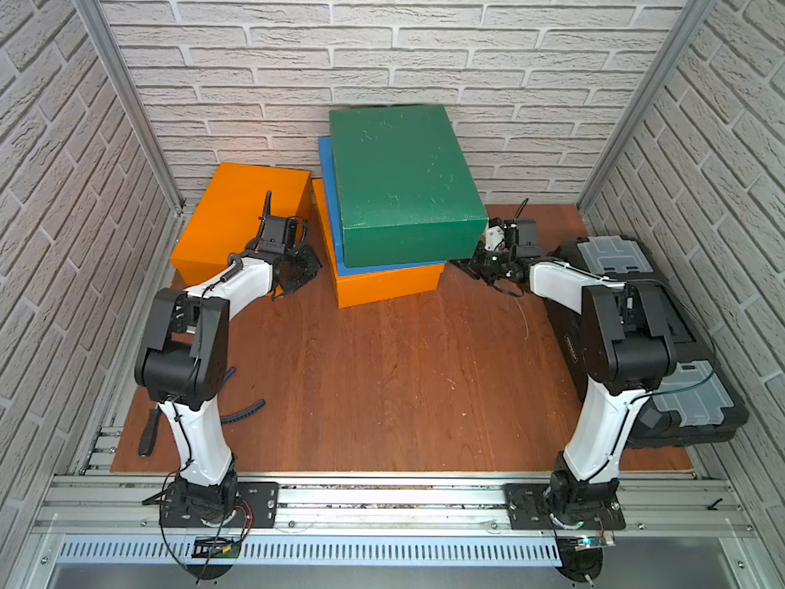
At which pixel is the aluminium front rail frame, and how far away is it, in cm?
(371, 521), 74.9 cm
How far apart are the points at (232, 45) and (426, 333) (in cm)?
77.0
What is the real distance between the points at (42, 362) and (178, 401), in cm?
38.2
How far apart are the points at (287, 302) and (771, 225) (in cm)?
92.6
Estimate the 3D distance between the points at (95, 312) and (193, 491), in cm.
45.6
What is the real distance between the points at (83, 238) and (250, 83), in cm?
49.0
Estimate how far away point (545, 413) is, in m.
0.86
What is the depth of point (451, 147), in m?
0.85
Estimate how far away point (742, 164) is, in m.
0.75
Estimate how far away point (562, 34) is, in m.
0.90
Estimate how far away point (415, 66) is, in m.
0.96
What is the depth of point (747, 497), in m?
0.75
